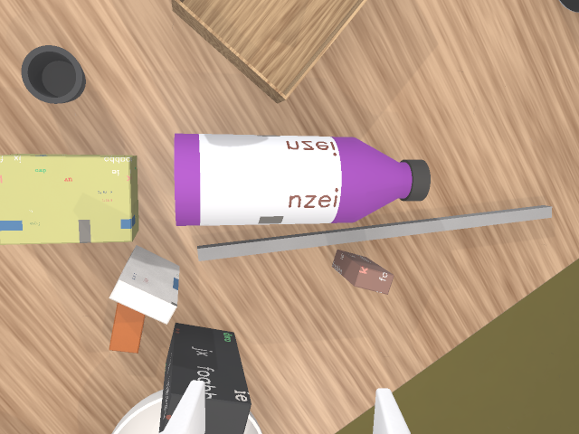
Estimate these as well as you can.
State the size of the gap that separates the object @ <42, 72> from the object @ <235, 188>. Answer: 6.3cm
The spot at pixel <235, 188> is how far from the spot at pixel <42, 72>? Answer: 14.9cm
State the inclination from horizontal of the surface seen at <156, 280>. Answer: 90 degrees
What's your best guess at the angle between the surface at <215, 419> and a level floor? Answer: 0 degrees
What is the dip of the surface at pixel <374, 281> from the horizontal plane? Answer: 0 degrees
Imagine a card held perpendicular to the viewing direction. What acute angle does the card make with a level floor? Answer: 15 degrees
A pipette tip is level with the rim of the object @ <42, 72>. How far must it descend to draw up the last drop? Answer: 2.1cm
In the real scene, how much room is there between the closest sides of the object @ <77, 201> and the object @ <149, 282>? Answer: 1.1cm
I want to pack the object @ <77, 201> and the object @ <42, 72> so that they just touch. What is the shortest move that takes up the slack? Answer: 3.2cm
